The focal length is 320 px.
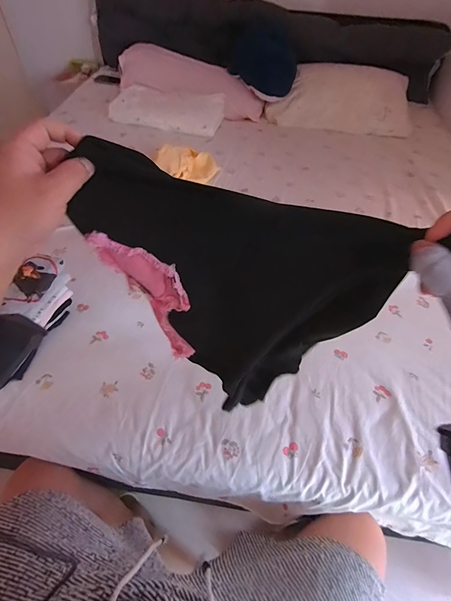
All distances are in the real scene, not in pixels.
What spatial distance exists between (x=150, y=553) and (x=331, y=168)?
1303 millimetres

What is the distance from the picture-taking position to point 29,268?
64.3 centimetres

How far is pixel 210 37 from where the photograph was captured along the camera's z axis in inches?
60.95

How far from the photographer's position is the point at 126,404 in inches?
23.86

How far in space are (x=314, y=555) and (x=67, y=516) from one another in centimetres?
40.3

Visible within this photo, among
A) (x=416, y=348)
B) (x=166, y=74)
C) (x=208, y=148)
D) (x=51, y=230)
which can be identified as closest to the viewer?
(x=51, y=230)

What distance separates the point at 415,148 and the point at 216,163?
85.4 centimetres

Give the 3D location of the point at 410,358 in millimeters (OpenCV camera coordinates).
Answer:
(394, 123, 688)

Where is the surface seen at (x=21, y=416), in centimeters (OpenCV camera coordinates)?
(-36.6, 20.7, 57.7)

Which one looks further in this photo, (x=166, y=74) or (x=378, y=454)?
(x=166, y=74)

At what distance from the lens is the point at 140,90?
1.399 metres

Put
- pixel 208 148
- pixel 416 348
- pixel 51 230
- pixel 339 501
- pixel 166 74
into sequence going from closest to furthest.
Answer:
pixel 51 230
pixel 339 501
pixel 416 348
pixel 208 148
pixel 166 74

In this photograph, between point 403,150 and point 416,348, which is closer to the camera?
point 416,348

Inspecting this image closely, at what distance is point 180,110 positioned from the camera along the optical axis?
4.422 ft

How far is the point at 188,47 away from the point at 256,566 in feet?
6.706

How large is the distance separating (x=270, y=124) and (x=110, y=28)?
0.997 m

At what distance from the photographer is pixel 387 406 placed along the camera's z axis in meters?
0.613

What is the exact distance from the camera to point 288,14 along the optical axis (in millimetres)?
1361

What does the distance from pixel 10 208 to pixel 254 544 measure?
2.084 ft

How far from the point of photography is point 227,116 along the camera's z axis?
1511mm

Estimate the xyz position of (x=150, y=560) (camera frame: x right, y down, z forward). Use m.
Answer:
(-0.117, 0.403, 0.500)

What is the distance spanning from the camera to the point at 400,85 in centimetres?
147.4

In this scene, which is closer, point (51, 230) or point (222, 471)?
point (51, 230)
